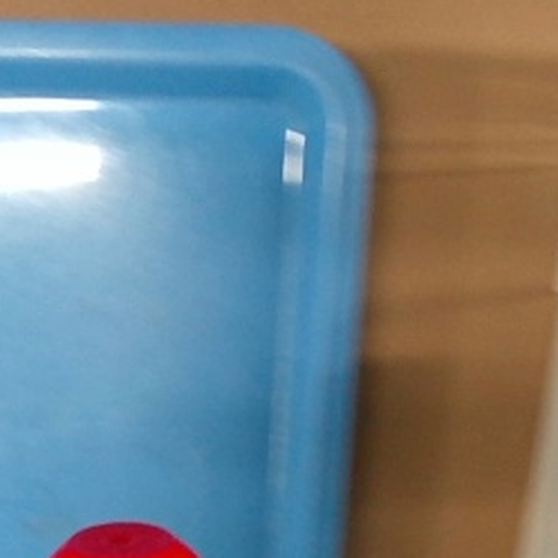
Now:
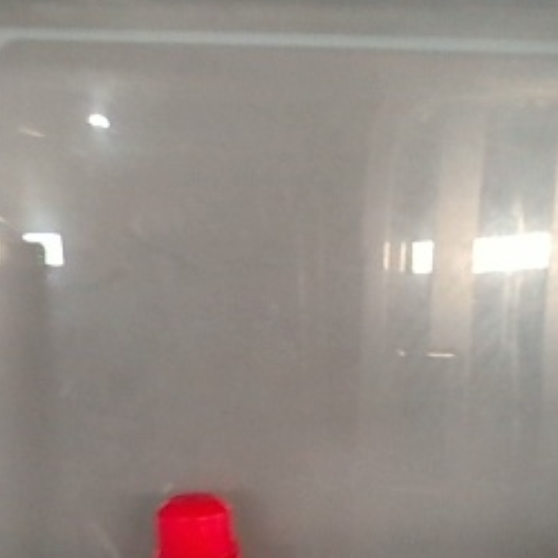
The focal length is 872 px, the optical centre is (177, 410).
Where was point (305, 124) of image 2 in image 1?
out of view
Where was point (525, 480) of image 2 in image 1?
out of view
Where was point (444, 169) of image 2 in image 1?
out of view
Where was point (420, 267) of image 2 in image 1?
out of view
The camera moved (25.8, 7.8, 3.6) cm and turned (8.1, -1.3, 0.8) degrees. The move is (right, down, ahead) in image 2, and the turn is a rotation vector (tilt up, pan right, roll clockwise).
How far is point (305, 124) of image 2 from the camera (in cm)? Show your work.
In image 1: out of view, so can't triangulate
Depth ~ 30.8 cm
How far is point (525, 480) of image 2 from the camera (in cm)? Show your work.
In image 1: out of view, so can't triangulate
Depth ~ 32.0 cm
